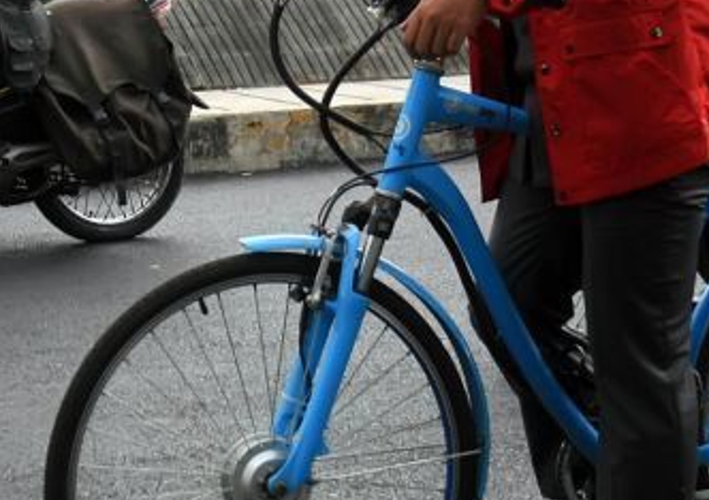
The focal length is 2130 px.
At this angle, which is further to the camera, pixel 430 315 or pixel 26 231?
pixel 26 231

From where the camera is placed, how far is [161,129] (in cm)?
758

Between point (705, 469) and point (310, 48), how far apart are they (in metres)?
7.37

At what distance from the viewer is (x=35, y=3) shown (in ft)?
24.7

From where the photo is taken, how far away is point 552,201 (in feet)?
11.5

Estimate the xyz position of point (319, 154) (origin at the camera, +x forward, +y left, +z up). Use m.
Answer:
(9.70, 0.16, 0.43)

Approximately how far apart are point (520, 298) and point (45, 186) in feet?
13.9

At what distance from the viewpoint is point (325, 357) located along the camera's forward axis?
3.23m

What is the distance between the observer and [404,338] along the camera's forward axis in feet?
10.9

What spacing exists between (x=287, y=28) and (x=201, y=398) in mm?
7791

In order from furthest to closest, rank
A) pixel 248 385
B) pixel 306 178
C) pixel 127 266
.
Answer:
pixel 306 178 → pixel 127 266 → pixel 248 385

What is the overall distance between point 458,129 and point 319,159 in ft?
20.4

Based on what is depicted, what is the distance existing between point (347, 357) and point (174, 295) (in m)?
0.28

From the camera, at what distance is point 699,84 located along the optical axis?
3.30 meters

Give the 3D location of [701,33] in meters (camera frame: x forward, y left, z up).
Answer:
(3.32, -0.54, 0.34)

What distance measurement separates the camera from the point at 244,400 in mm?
3246

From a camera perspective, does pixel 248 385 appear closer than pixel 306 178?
Yes

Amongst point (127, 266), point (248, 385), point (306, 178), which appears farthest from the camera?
point (306, 178)

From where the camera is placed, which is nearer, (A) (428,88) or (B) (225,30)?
(A) (428,88)

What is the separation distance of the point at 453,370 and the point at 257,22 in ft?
25.1

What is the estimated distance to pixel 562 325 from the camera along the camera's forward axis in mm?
3627

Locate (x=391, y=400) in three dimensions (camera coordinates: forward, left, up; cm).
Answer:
(337, -6, -24)

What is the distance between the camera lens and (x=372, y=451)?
11.1ft
